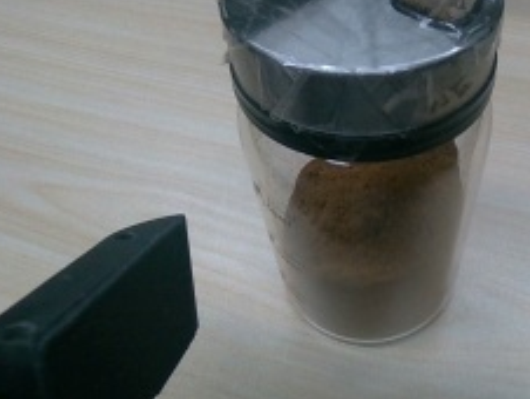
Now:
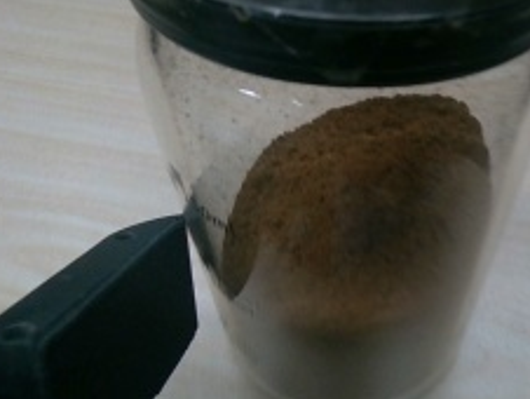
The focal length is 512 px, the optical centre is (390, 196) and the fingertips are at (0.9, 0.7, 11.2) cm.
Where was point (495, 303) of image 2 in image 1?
[480, 273]
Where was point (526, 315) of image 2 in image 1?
[501, 283]
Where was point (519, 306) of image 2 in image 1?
[497, 276]
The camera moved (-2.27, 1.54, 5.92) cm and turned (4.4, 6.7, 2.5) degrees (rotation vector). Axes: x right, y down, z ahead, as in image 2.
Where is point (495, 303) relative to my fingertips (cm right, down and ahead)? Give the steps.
Same point in image 1: (480, 273)
Lens distortion: small
With the camera's turn undone = (480, 273) rotated by (-4.4, -6.7, -2.5) degrees = (424, 310)
Parallax in x = 424 − 495 = -71 px
Pixels from centre = 424 − 390 = 34 px
Depth = (focal length × move right − pixels from centre × move ahead) / parallax = (512 × (-2.27) − 34 × 5.92) / (-71) = (-1162.24 − 201.28) / (-71) = -1363.52 / (-71) = 19.2 cm
Right of the camera = (x − centre x) × depth / focal length = (495 − 390) × 19.2 / 512 = 3.9 cm
Down from the camera = (y − centre y) × depth / focal length = (303 − 196) × 19.2 / 512 = 4.0 cm
Offset = (right, down, depth) − fingertips = (3.9, 4.0, 19.2) − (0.9, 0.7, 11.2) = (3.0, 3.3, 8.0) cm
Would the fingertips close on that exact spot? no
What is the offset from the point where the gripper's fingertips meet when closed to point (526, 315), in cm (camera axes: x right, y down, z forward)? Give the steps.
Same point in image 1: (501, 283)
Lens distortion: small
With the camera's turn undone = (501, 283) rotated by (-4.4, -6.7, -2.5) degrees = (445, 318)
Parallax in x = 445 − 526 = -81 px
Pixels from centre = 445 − 390 = 55 px
Depth = (focal length × move right − pixels from centre × move ahead) / parallax = (512 × (-2.27) − 55 × 5.92) / (-81) = (-1162.24 − 325.6) / (-81) = -1487.84 / (-81) = 18.4 cm
Right of the camera = (x − centre x) × depth / focal length = (526 − 390) × 18.4 / 512 = 4.9 cm
Down from the camera = (y − centre y) × depth / focal length = (315 − 196) × 18.4 / 512 = 4.3 cm
Offset = (right, down, depth) − fingertips = (4.9, 4.3, 18.4) − (0.9, 0.7, 11.2) = (4.0, 3.6, 7.2) cm
Would the fingertips close on that exact spot? no
